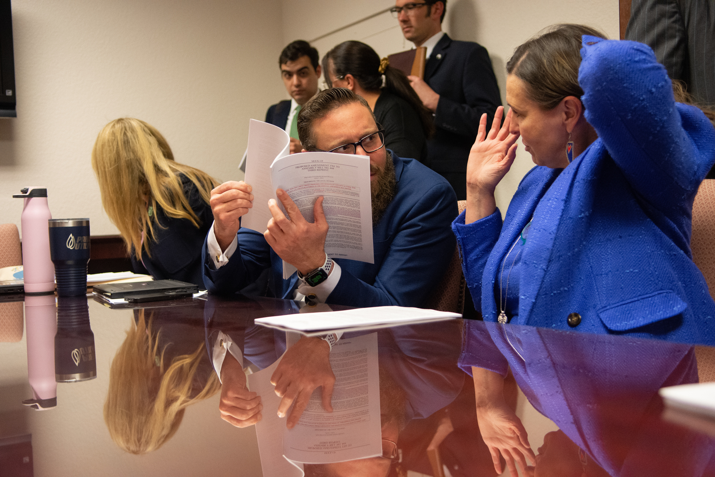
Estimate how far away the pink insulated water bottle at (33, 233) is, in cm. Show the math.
Opposite edges: (30, 186), (43, 292)
True size ≈ 27.3 cm
Size in the image = √((43 - 30)² + (292 - 186)²) = 107 px
Focal length ≈ 580 px
Depth = focal length × true size / size in the image = 580 × 27.3 / 107 = 148.0 cm
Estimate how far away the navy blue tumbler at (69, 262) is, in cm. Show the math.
Opposite edges: (69, 218), (70, 296)
True size ≈ 19.5 cm
Size in the image = √((70 - 69)² + (296 - 218)²) = 78 px
Depth = focal length × true size / size in the image = 580 × 19.5 / 78 = 145.0 cm
